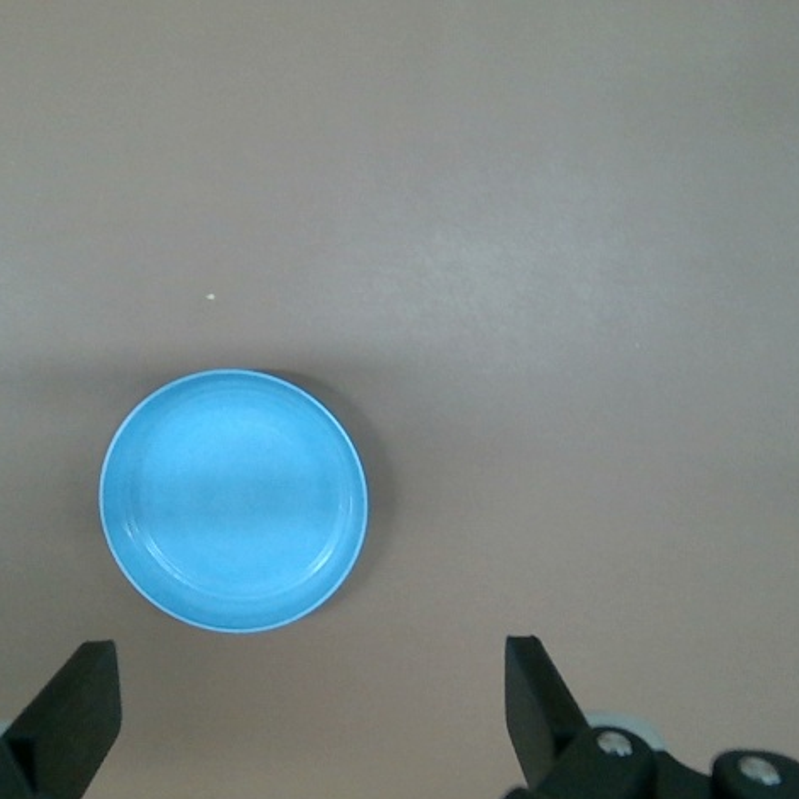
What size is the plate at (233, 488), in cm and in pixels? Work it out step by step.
Physical size: about 19.7 cm
Opposite edges: (101, 500), (366, 500)
Apparent size = 366 - 101 = 265 px
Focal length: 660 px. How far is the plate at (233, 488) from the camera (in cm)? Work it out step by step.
Depth = focal length * physical size / apparent size = 660 * 19.7 / 265 = 49.1 cm
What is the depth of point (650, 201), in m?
0.471
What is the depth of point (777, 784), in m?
0.091
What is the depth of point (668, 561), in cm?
50.1
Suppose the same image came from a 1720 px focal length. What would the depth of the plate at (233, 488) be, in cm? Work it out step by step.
Depth = focal length * physical size / apparent size = 1720 * 19.7 / 265 = 127.9 cm
